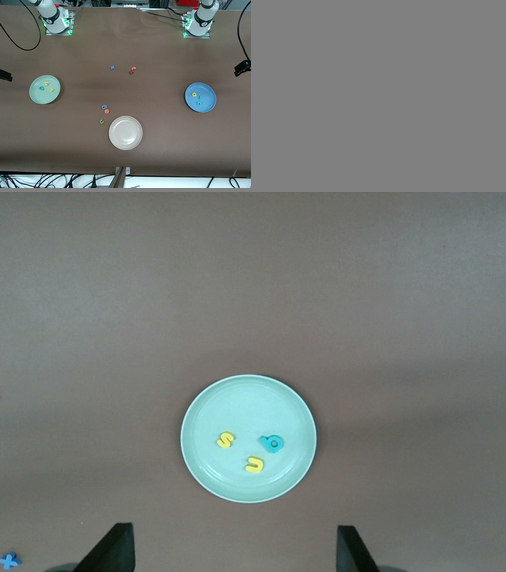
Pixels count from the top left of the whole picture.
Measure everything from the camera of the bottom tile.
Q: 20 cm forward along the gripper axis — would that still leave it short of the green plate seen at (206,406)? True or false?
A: true
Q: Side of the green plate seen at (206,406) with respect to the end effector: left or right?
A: left
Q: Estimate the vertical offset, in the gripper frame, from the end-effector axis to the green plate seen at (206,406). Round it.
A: 2 cm up
